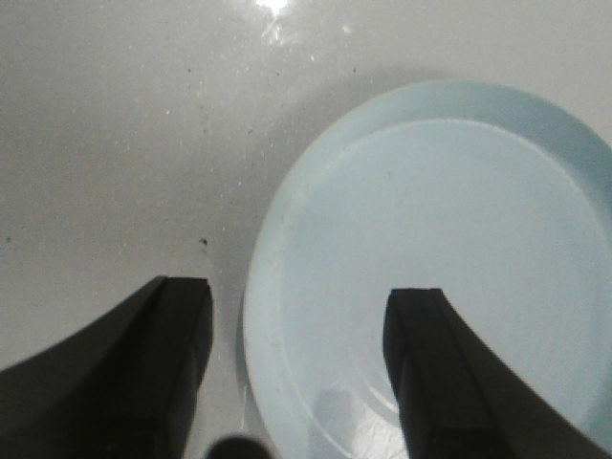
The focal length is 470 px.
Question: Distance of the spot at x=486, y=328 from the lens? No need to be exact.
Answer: 21 cm

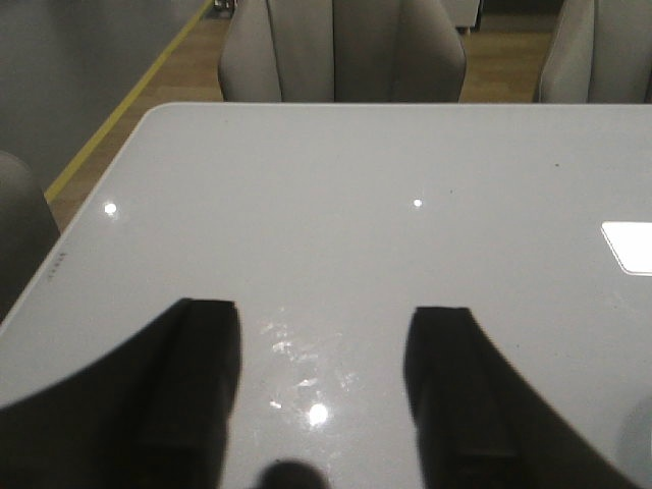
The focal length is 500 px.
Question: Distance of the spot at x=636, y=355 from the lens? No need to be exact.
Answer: 45 cm

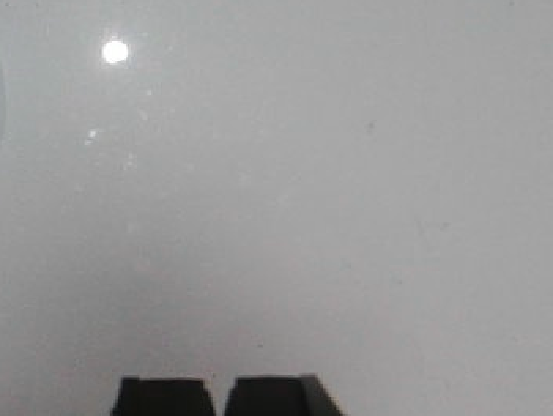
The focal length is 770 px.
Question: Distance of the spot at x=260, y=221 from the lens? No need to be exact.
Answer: 38 cm

